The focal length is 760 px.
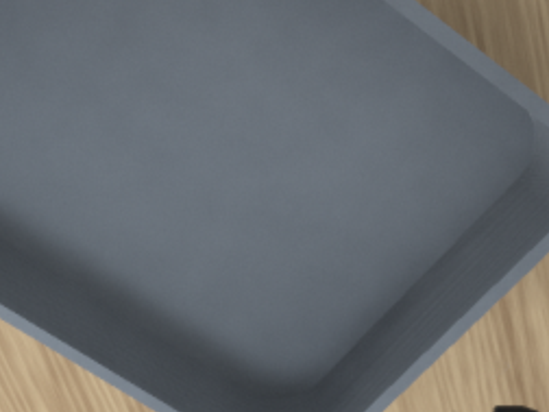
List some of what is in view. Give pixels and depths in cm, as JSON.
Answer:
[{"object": "tray", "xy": [184, 129], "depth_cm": 18.1}]

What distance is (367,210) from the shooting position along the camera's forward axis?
0.193 meters

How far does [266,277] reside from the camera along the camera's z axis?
0.199 meters

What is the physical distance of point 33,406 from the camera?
21.7cm

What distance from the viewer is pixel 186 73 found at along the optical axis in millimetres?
175

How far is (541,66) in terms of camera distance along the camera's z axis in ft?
0.600

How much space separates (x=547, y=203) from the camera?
6.91 inches

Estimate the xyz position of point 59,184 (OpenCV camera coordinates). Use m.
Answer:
(-0.054, -0.005, 0.185)

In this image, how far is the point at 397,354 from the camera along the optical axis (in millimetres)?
190

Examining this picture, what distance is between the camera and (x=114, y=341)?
189 millimetres
